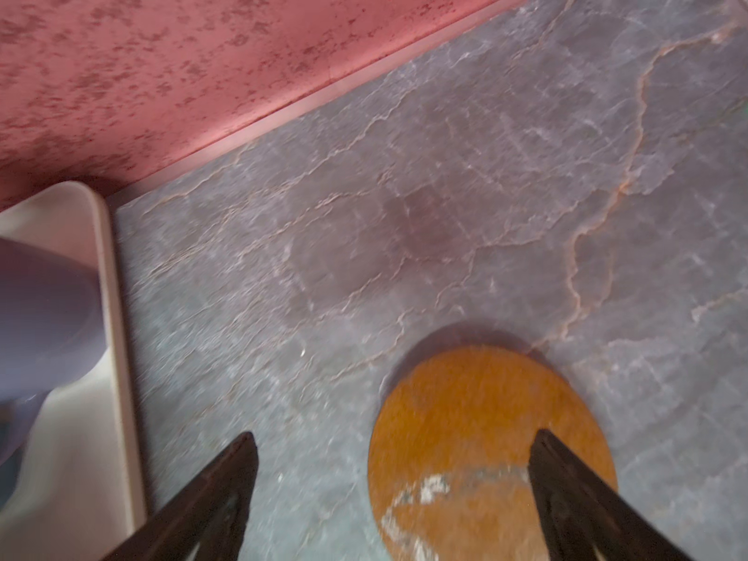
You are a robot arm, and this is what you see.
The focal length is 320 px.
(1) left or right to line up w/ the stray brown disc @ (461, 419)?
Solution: right
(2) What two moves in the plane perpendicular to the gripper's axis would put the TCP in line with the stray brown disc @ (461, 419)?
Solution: 0.036 m to the right / 0.039 m down
